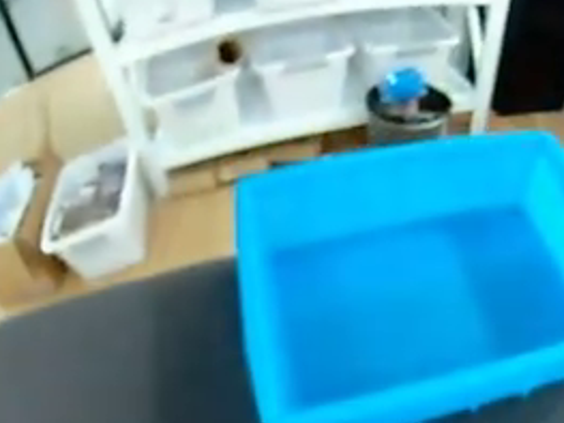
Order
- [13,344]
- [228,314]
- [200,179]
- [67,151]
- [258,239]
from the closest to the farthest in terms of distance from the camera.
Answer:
[258,239], [228,314], [13,344], [200,179], [67,151]

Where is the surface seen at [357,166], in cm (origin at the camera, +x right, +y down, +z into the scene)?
(4.8, -3.0, 29.7)

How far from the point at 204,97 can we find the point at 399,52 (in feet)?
1.93

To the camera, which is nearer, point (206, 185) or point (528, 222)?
point (528, 222)

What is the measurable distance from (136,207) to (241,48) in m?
0.57

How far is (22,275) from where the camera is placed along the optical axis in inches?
50.87

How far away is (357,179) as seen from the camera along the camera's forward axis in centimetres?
30.4

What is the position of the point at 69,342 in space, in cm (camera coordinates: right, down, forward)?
(-17.9, 9.2, 33.3)

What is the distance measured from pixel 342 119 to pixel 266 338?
4.146 feet

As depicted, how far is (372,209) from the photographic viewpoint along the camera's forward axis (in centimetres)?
32.3

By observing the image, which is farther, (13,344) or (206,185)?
(206,185)

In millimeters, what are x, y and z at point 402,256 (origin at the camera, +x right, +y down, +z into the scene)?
(86, 32, 317)

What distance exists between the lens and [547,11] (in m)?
1.24

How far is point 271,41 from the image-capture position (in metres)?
1.36

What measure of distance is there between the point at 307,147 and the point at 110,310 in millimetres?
1203

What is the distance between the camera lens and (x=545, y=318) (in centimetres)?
26.3

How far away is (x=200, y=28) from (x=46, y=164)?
73.0 centimetres

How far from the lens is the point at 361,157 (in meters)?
0.30

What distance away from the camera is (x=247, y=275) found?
0.811ft

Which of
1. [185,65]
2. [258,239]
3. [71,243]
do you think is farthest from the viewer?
[185,65]

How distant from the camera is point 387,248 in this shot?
0.32 meters

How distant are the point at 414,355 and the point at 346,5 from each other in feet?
3.60

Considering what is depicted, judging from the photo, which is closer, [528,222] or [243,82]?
[528,222]
